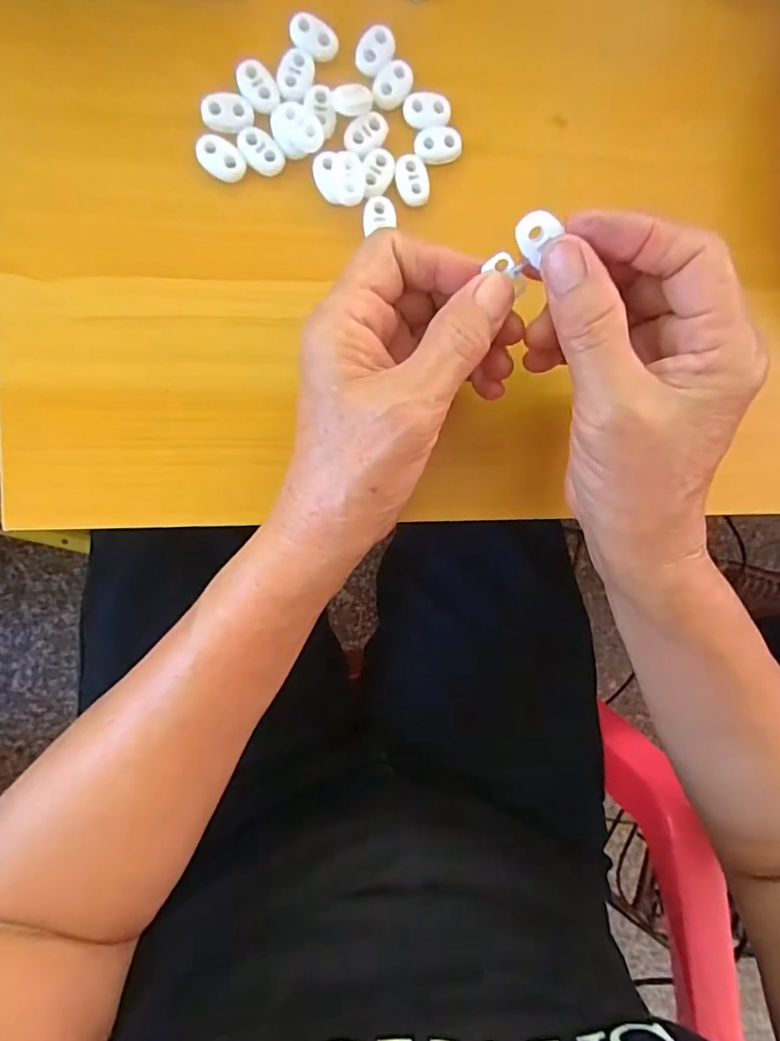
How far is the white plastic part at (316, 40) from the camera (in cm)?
24.5
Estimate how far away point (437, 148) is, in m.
0.256
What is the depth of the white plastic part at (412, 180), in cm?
25.5
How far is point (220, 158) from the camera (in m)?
0.242
